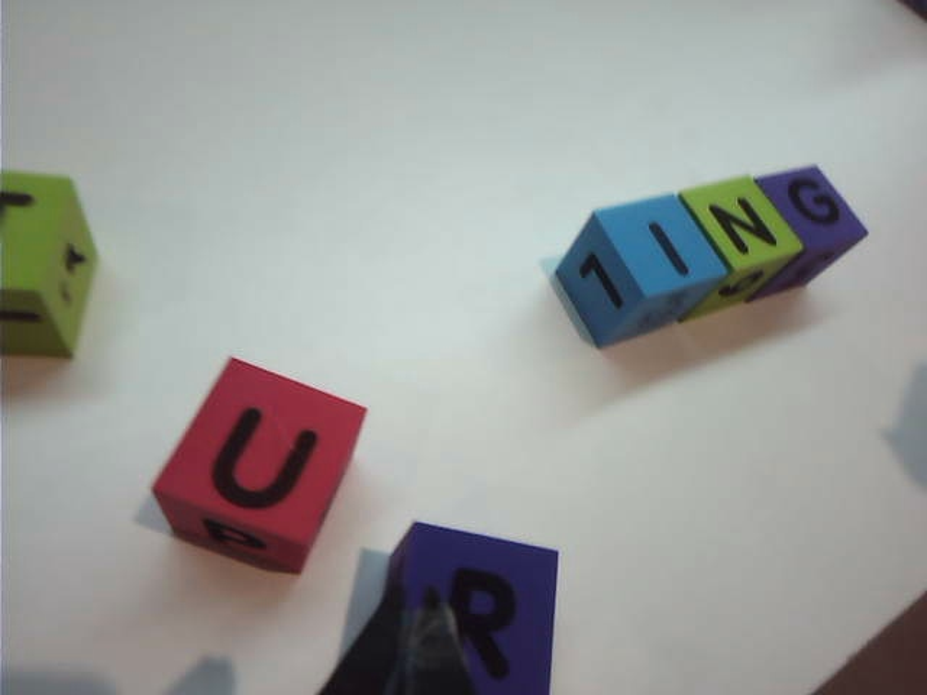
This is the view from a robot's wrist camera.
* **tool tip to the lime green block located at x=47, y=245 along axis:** 6.0 in
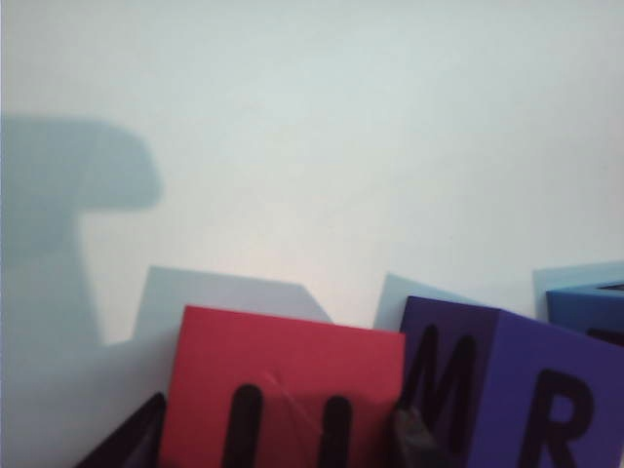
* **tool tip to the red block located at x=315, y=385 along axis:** 0.3 in
